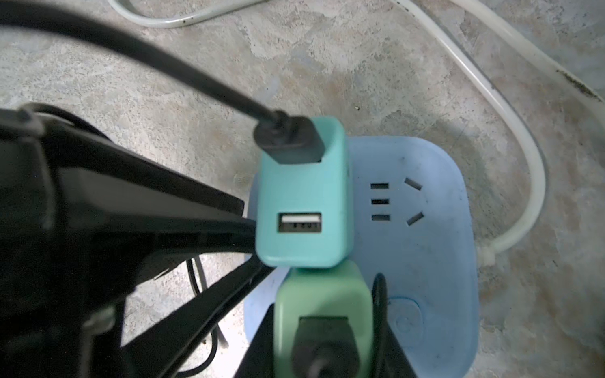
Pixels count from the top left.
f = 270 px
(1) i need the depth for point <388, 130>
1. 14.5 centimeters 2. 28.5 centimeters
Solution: 1
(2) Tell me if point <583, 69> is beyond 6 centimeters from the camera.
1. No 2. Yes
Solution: 2
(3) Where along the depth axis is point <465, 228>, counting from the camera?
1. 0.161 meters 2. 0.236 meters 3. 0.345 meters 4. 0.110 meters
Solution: 4
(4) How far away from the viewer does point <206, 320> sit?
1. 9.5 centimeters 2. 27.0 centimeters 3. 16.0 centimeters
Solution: 1
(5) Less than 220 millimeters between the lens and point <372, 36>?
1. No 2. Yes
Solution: 2
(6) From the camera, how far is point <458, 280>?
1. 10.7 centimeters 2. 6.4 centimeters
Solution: 1
